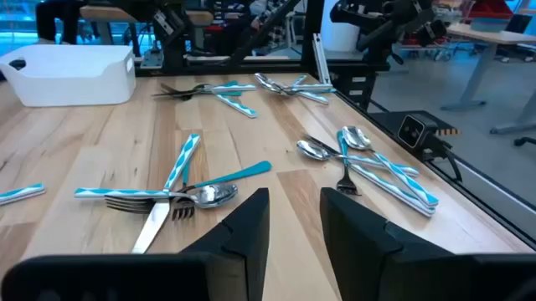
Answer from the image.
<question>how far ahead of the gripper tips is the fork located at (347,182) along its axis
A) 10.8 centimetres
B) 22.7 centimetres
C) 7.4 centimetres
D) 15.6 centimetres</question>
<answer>B</answer>
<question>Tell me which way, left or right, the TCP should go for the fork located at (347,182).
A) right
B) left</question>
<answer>A</answer>
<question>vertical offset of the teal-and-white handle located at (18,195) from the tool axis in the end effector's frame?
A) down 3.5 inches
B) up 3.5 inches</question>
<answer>A</answer>
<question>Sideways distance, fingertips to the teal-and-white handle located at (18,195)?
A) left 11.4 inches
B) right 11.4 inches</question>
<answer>A</answer>
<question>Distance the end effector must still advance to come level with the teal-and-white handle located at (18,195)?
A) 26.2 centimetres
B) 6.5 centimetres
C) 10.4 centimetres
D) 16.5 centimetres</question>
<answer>D</answer>
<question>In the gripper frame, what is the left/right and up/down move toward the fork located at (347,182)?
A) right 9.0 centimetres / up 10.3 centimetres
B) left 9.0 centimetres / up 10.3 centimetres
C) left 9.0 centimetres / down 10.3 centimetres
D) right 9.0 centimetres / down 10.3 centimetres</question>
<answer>D</answer>
